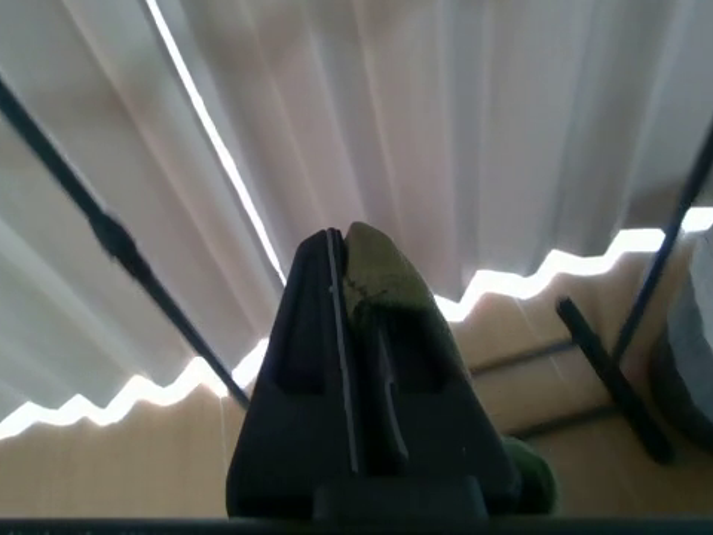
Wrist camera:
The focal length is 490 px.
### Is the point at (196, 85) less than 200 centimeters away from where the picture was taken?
yes

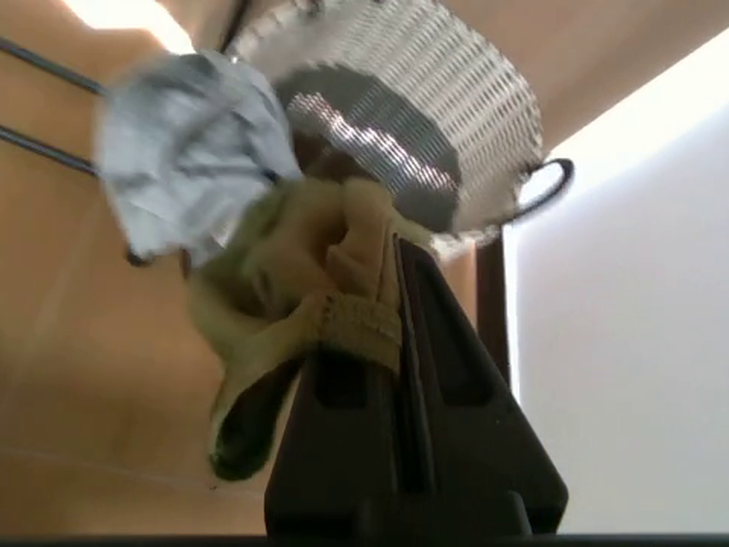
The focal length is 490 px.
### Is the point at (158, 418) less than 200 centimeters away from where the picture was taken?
yes

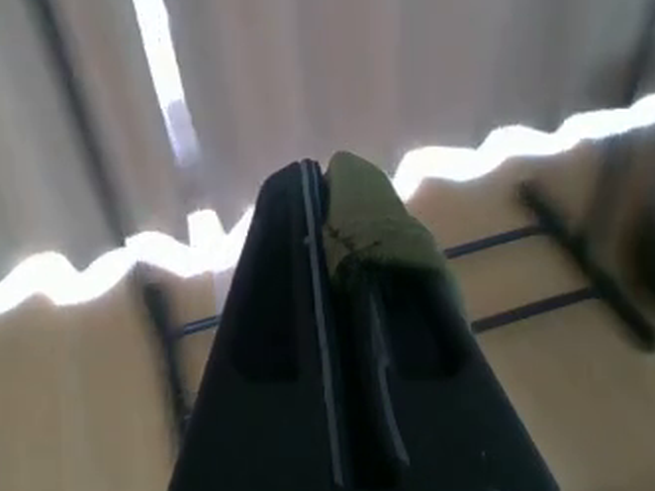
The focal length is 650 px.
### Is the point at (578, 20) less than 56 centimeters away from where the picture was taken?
no

